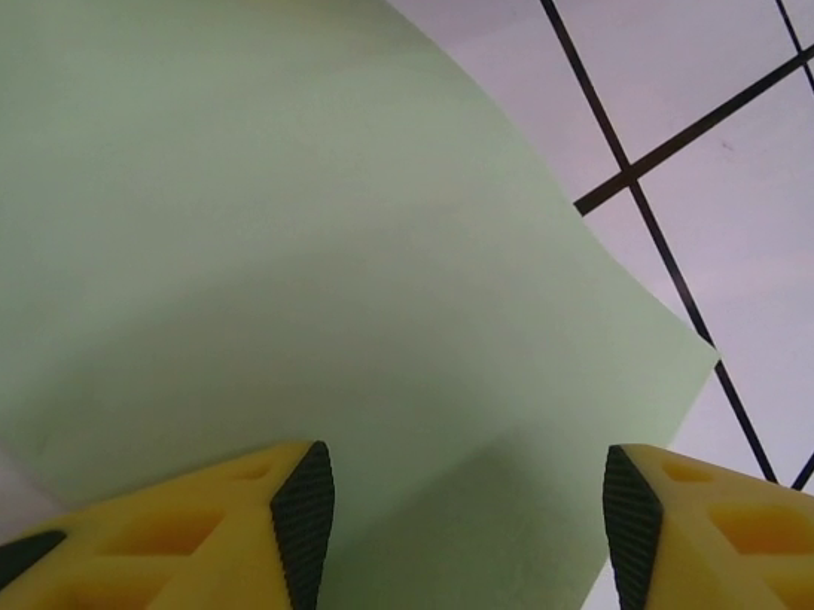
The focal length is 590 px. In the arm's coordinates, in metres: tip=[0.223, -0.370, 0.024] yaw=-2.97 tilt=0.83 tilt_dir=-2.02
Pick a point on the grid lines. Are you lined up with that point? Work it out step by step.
Grid lines: at (643, 164)
Going straight down, the gripper lands at: (422, 458)
Gap right in the image ≈ 0.060 m
Gap up in the image ≈ 0.067 m
Image right, in the arm's axes = (cos(yaw), sin(yaw)) = (cos(-2.97), sin(-2.97)) = (-0.985, -0.171)
Image up, in the arm's axes = (-sin(yaw), cos(yaw)) = (0.171, -0.985)
Move = gap right × image right + gap up × image up = 0.060 × (-0.985, -0.171) + 0.067 × (0.171, -0.985) = (-0.048, -0.076) m
Target = tip + move = (0.223, -0.370) + (-0.048, -0.076) = (0.175, -0.446) m
Distance to move = √((-0.048)² + (-0.076)²) = 0.090 m
Lined up (within 0.02 m)? 0.090 ≥ 0.02, so no
